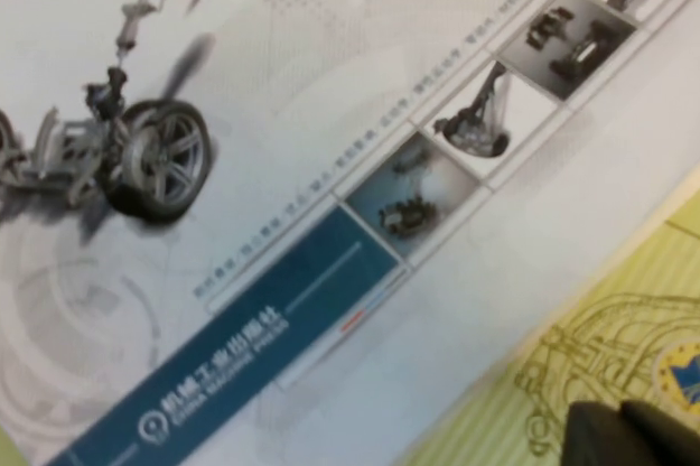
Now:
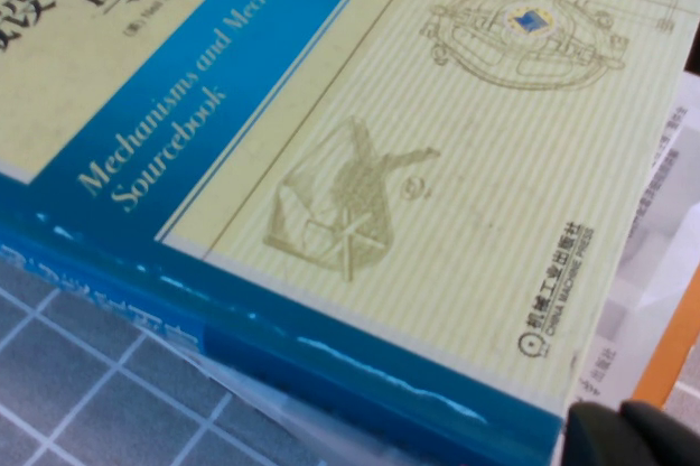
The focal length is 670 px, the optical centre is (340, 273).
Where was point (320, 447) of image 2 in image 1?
out of view
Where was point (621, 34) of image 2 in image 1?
out of view
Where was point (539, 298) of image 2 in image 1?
out of view
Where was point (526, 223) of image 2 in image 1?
out of view
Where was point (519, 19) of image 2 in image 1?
[679, 372]
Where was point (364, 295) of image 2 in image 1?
out of view
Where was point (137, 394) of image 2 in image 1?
out of view
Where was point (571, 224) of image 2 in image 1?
out of view
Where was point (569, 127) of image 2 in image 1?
out of view
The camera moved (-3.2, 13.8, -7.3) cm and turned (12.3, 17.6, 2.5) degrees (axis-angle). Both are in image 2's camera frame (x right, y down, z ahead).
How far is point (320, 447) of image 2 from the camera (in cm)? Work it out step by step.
Match in image 1: out of view, so can't triangulate
Depth ≈ 18.4 cm
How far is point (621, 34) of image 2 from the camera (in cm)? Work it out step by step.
Match in image 1: out of view, so can't triangulate
Depth ≈ 22.6 cm
